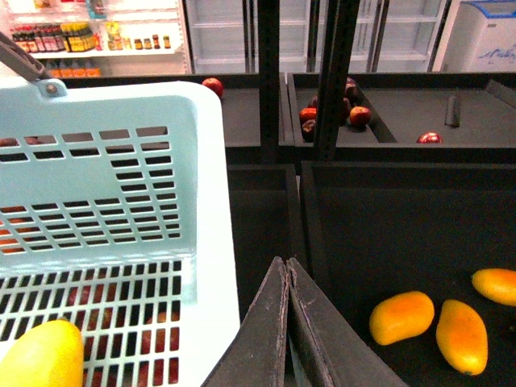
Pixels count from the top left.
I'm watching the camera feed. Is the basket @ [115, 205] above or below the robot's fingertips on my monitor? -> Above
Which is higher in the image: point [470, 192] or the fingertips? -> Point [470, 192]
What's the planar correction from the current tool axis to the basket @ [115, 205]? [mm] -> Left 152 millimetres, then down 98 millimetres
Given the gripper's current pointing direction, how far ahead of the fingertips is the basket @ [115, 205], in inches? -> About 7.8 inches
